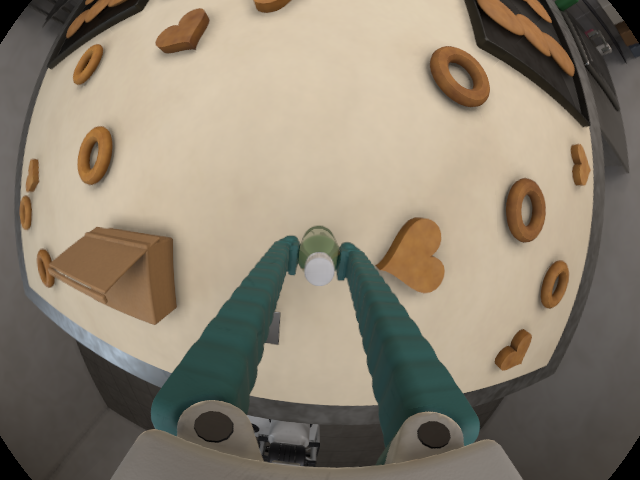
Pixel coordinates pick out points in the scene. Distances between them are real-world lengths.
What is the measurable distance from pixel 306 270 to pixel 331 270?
0.023 meters

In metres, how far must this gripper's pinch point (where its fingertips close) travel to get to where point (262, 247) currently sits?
0.140

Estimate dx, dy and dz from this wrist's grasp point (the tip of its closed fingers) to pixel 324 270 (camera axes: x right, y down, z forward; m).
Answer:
(0.007, 0.005, -0.098)

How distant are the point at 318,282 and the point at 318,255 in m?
0.025

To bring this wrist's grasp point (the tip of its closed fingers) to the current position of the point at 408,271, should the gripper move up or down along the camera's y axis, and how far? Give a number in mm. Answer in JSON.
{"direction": "down", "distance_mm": 32}

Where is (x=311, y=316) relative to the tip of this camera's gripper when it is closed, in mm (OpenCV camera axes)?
(-14, 125, 119)

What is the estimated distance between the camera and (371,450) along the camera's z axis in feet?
5.394

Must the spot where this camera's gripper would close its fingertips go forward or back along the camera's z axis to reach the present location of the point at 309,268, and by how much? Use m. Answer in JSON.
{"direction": "back", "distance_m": 0.099}

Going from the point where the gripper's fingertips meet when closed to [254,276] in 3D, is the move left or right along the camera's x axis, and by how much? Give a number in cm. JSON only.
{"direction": "left", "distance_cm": 4.3}

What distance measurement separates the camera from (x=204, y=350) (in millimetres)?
66

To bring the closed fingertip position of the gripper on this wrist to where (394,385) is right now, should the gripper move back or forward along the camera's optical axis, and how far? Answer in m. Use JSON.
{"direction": "back", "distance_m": 0.234}

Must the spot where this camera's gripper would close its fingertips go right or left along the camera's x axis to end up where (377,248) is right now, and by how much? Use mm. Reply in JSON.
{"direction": "right", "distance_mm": 107}

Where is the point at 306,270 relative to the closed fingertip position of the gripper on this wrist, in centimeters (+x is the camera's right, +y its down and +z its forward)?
(-1.0, 0.5, -9.9)

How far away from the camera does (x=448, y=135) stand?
36.6cm

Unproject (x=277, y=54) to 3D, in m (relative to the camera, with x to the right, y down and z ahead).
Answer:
(-0.084, -0.367, 0.336)

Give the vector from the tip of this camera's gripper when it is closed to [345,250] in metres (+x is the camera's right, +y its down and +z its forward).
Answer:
(0.033, -0.010, -0.030)

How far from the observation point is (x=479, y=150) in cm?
37.0

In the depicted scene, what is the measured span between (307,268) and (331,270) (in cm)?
2.2

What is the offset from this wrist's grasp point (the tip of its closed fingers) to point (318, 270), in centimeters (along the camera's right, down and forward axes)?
(0.1, 0.5, -9.8)

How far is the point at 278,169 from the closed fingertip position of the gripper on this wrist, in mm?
178
